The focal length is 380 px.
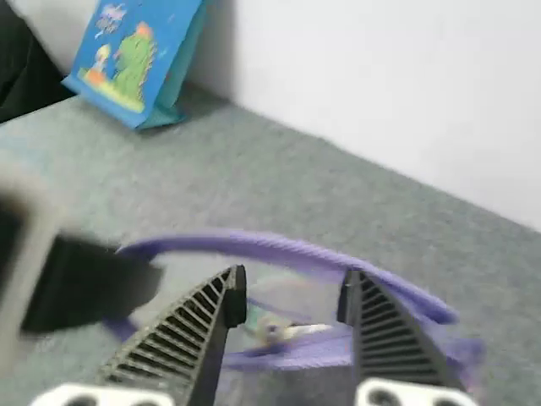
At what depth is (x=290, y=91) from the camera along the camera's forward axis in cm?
54.5

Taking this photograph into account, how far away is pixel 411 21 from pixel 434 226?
21.8 cm

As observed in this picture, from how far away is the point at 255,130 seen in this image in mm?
556

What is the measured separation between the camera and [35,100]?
738mm

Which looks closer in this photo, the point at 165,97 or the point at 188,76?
the point at 165,97

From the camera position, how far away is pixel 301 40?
0.491 m

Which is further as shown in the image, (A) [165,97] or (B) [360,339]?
(A) [165,97]

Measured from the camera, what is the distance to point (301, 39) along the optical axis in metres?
0.490

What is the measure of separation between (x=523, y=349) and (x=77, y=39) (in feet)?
3.157

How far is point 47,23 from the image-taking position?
889 millimetres

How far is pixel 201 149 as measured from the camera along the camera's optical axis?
51.5cm

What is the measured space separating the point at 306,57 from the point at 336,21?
0.211ft

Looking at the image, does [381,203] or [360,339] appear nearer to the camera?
[360,339]

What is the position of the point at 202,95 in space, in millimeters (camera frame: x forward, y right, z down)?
(631, -126, -180)

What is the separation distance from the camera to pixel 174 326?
0.094 m

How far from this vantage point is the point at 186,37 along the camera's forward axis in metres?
0.507

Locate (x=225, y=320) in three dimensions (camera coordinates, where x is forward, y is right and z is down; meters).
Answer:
(0.110, -0.015, 0.034)

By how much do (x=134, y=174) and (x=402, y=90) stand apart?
33.6cm

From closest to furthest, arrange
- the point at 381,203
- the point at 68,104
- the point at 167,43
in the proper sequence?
the point at 381,203 → the point at 167,43 → the point at 68,104

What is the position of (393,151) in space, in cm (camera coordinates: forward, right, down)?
(49.2, 14.8, -6.7)

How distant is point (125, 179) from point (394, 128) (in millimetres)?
336

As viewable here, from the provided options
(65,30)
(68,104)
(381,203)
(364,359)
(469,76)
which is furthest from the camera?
(65,30)

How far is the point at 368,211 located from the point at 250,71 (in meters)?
0.287
